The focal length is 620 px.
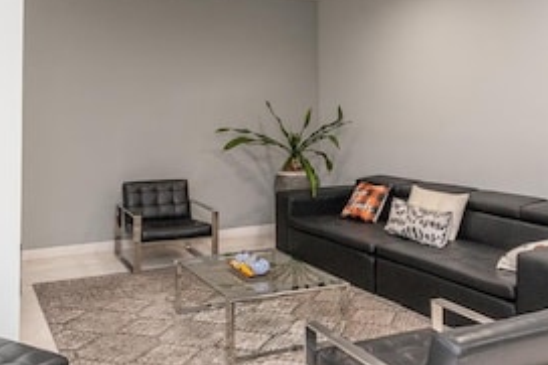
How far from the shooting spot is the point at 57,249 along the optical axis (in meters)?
6.22

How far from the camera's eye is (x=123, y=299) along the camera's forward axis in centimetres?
497

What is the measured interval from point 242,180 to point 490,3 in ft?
10.9

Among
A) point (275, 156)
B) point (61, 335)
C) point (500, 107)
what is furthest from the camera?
point (275, 156)

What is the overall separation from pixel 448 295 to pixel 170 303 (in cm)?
205

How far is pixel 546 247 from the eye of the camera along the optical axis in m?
3.96

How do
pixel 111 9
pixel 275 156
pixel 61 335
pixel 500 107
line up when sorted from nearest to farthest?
1. pixel 61 335
2. pixel 500 107
3. pixel 111 9
4. pixel 275 156

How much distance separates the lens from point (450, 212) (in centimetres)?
504

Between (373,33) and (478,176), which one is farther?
(373,33)

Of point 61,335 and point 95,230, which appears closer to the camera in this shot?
point 61,335

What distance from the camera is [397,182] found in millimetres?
5954

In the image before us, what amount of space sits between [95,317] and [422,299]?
7.62ft

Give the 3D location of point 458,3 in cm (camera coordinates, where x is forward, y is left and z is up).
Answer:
(548, -166, 163)

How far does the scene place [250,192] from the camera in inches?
285

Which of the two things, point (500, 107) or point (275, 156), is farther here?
point (275, 156)

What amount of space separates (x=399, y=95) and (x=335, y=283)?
8.84 ft

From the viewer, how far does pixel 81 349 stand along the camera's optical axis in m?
3.99

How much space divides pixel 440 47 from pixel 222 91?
8.04ft

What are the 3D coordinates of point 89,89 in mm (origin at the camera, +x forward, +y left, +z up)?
(6199, 1906, 964)

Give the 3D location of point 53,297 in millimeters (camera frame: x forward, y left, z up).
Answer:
(4972, 1750, -882)

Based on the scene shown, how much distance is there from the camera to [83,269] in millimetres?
5809

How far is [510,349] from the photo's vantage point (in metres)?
2.26

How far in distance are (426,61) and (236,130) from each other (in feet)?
7.31
